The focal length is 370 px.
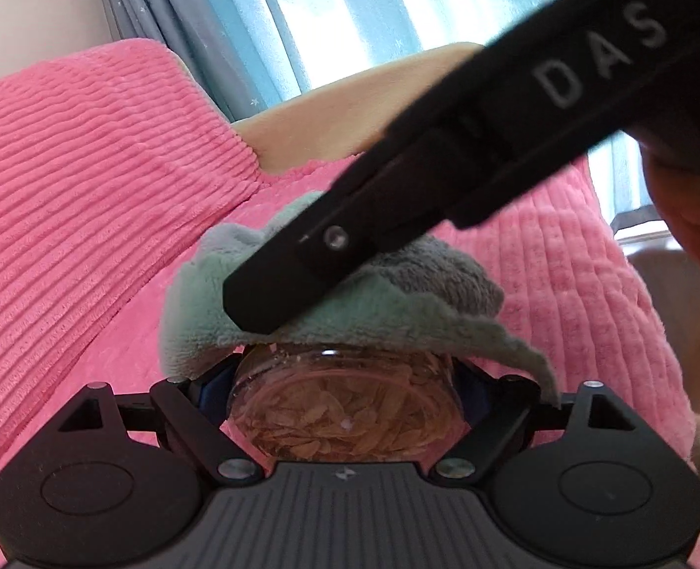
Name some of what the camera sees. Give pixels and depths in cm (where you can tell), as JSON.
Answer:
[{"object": "clear jar", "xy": [344, 411]}, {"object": "soft green-and-grey cloth", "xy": [372, 308], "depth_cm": 8.5}]

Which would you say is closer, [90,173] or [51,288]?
[51,288]

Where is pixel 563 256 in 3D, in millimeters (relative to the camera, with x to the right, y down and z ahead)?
(139, -17, 209)

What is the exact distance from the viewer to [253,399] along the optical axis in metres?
0.10

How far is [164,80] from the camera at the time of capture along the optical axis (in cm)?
52.5

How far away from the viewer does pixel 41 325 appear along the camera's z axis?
28.6 cm

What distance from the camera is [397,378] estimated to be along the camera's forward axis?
0.304 feet

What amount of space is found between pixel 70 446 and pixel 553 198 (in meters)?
0.34

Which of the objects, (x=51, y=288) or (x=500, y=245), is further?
(x=51, y=288)

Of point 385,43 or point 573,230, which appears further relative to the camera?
point 385,43

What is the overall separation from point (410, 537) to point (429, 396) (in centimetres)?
5.3

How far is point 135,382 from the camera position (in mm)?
247

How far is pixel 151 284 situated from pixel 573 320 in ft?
1.49

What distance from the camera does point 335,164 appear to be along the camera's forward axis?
578 mm

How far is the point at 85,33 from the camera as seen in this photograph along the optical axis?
1.914ft

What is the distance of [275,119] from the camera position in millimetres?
641

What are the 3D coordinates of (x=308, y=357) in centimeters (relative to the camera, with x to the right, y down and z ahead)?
(-1.1, 1.9, 9.4)

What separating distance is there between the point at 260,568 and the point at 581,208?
0.31 meters
